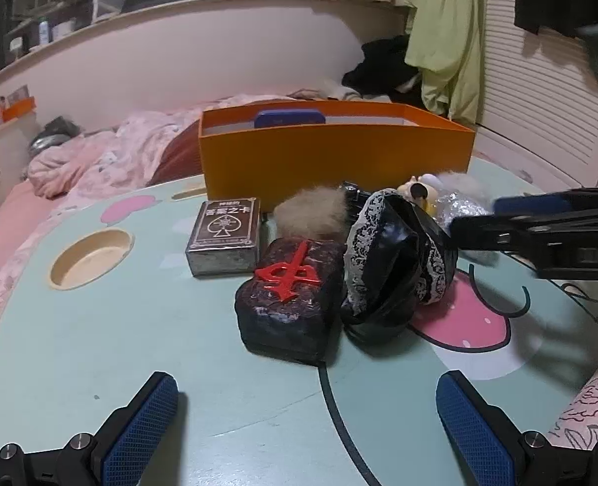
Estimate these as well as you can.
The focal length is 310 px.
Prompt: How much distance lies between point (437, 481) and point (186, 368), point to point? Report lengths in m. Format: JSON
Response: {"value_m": 0.110}

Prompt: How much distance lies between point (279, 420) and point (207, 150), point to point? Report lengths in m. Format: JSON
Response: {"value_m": 0.164}

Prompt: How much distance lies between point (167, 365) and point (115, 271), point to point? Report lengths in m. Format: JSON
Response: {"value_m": 0.094}

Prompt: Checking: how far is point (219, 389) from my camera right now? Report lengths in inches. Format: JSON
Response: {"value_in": 4.3}

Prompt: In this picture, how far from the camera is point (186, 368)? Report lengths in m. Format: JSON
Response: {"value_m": 0.117}

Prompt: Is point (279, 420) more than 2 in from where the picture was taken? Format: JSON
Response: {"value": true}

